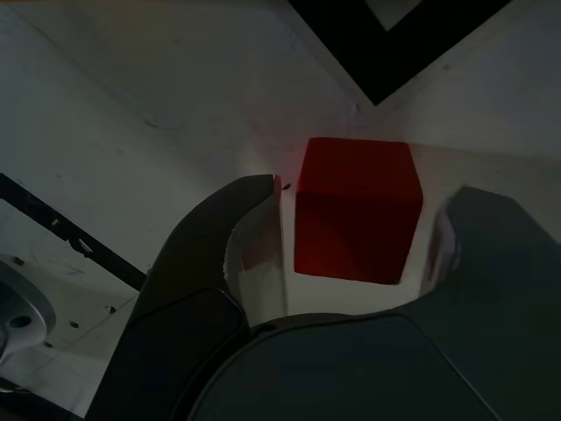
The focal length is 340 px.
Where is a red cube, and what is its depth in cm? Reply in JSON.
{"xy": [354, 210], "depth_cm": 10.7}
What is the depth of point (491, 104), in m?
0.122
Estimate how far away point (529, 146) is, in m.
0.128
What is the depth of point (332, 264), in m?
0.117
